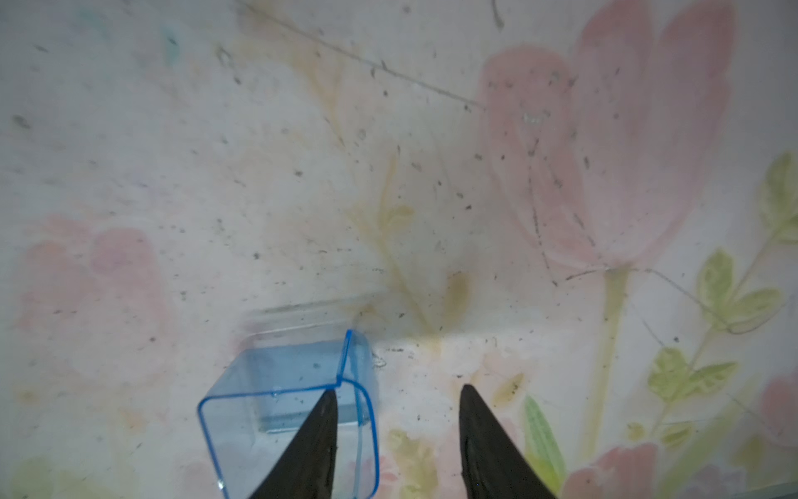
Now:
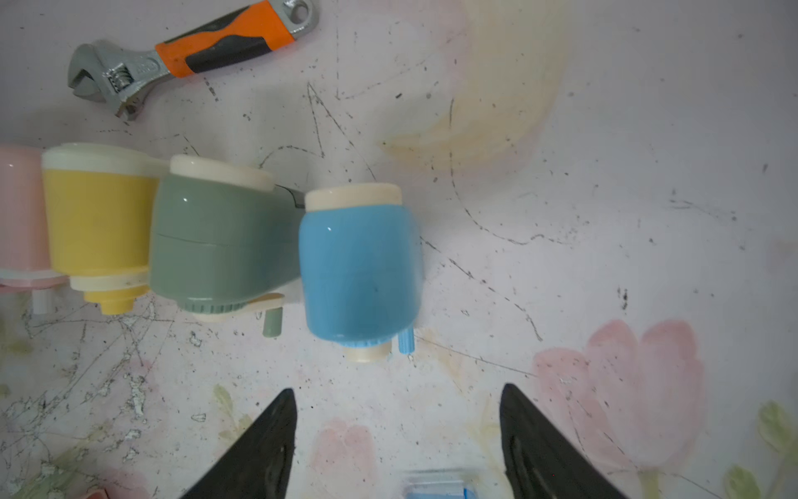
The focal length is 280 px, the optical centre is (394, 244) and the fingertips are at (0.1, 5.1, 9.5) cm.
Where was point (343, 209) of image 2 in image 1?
out of view
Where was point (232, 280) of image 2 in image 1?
out of view
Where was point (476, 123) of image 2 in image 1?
out of view
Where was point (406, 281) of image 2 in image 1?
out of view
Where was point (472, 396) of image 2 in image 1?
[363, 153]
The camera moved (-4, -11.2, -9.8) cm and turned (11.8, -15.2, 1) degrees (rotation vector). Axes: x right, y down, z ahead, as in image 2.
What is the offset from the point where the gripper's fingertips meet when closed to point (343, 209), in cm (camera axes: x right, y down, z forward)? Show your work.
Same point in image 1: out of view, so can't triangulate
Estimated depth: about 12.1 cm
Right of the camera = (x - centre x) * depth / focal length = (343 - 394) * 12.1 / 280 = -2.2 cm
Down from the camera = (y - centre y) * depth / focal length = (209 - 244) * 12.1 / 280 = -1.5 cm
From the fingertips = (right, down, depth) - fingertips = (-2.2, -1.5, 12.1) - (0.1, 5.1, 9.5) = (-2.3, -6.6, 2.6) cm
Would the fingertips close on that exact spot? no
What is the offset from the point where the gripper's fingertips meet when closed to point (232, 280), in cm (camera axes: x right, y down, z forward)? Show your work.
Same point in image 1: out of view, so can't triangulate
Estimated depth: about 13.9 cm
Right of the camera = (x - centre x) * depth / focal length = (232 - 394) * 13.9 / 280 = -8.0 cm
Down from the camera = (y - centre y) * depth / focal length = (280 - 244) * 13.9 / 280 = 1.8 cm
From the fingertips = (right, down, depth) - fingertips = (-8.0, 1.8, 13.9) - (0.1, 5.1, 9.5) = (-8.1, -3.3, 4.4) cm
Would the fingertips close on that exact spot? no
